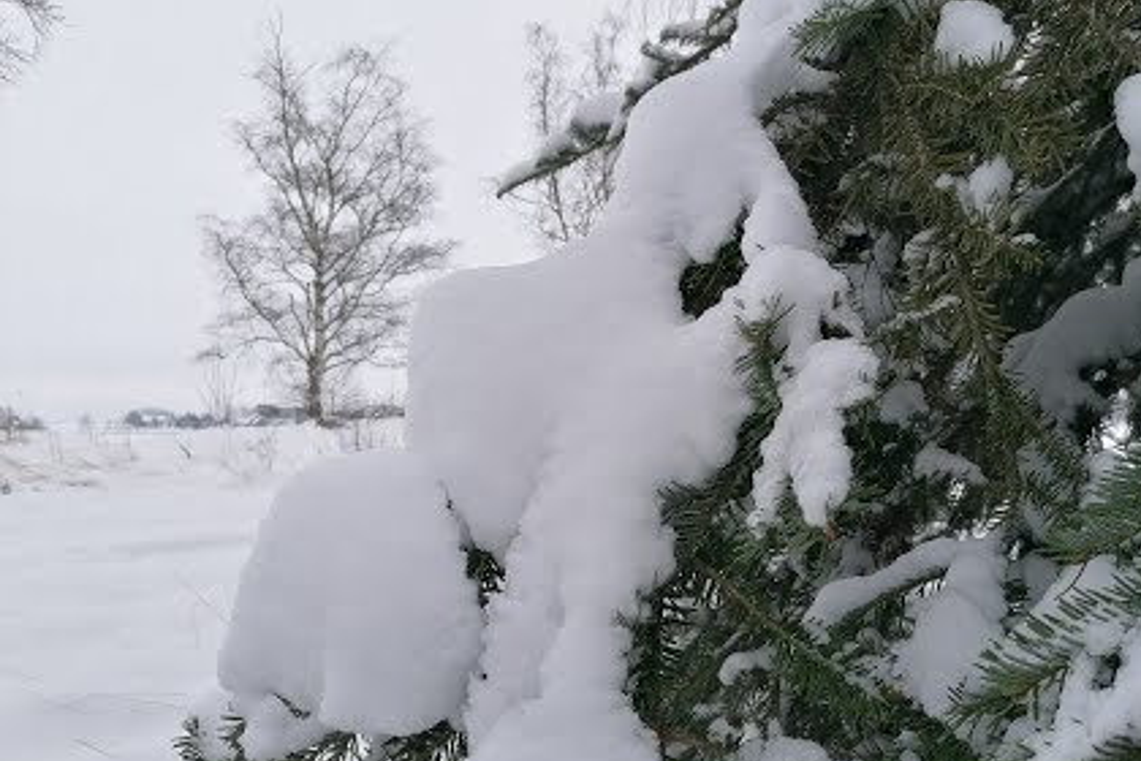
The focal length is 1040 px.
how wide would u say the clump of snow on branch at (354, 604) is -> 18.2 centimetres
